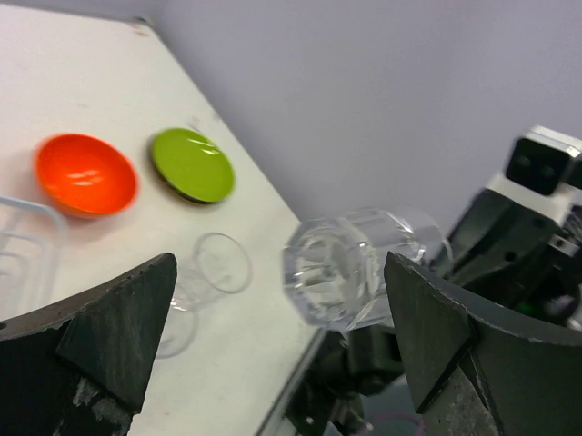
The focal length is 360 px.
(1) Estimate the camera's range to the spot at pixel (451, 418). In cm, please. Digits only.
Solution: 8.8
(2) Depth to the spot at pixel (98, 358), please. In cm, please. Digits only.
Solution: 9.1
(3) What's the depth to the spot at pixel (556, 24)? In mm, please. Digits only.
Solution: 523
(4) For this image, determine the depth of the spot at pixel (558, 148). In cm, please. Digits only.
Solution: 24.5
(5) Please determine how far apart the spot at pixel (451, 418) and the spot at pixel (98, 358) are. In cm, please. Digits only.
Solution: 9.1
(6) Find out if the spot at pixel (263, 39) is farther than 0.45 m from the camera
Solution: yes
